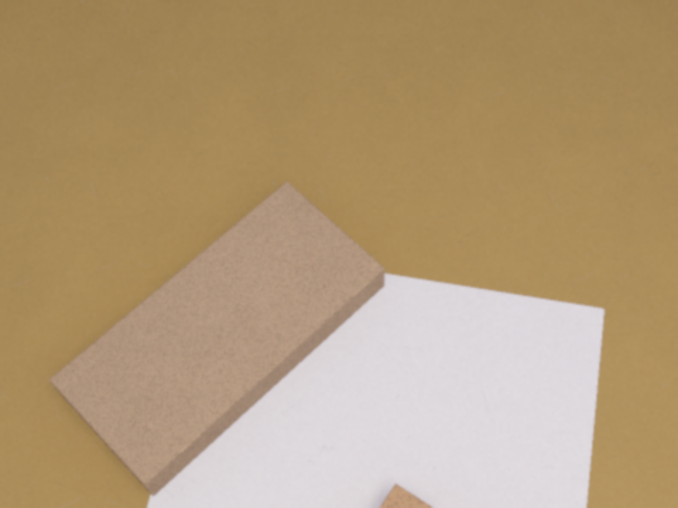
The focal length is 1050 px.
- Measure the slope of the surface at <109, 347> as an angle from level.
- 0°.
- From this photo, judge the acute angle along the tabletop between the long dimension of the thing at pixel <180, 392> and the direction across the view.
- 44°.
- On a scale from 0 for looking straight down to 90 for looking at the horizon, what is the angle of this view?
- 27°.
